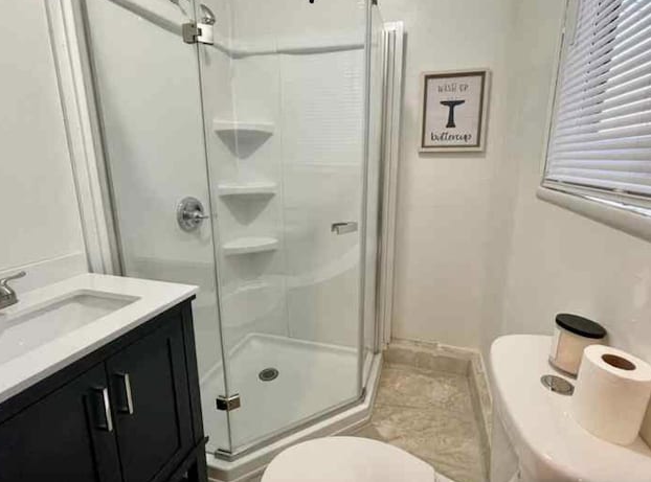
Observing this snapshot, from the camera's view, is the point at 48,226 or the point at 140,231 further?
the point at 140,231

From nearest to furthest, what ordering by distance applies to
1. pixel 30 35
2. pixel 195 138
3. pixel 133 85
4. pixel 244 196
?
pixel 30 35 < pixel 133 85 < pixel 195 138 < pixel 244 196

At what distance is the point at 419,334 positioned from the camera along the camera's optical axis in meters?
2.18

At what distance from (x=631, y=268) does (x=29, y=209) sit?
152 cm

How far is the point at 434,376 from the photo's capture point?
2.05m

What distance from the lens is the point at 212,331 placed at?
175 centimetres

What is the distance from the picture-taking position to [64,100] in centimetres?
111

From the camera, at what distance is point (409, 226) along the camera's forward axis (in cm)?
202

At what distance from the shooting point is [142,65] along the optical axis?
1359mm

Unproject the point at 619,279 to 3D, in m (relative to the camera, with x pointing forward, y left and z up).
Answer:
(0.67, -0.57, -0.08)

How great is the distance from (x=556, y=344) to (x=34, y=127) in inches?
59.1

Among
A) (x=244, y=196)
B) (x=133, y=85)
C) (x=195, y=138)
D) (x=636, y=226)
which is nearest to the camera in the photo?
(x=636, y=226)

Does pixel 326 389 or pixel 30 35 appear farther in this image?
pixel 326 389

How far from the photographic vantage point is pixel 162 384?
0.97 m

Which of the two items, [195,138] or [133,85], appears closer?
[133,85]

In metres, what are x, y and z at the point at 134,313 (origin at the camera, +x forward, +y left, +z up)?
(0.88, 0.49, -0.19)

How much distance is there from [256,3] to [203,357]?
184 cm

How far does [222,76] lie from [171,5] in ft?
1.40

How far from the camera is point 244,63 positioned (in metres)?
1.87

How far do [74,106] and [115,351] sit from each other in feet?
2.80

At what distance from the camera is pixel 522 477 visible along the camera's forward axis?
58 centimetres

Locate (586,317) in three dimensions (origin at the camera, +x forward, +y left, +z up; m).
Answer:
(0.79, -0.60, -0.18)

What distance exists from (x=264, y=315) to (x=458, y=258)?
1.22m
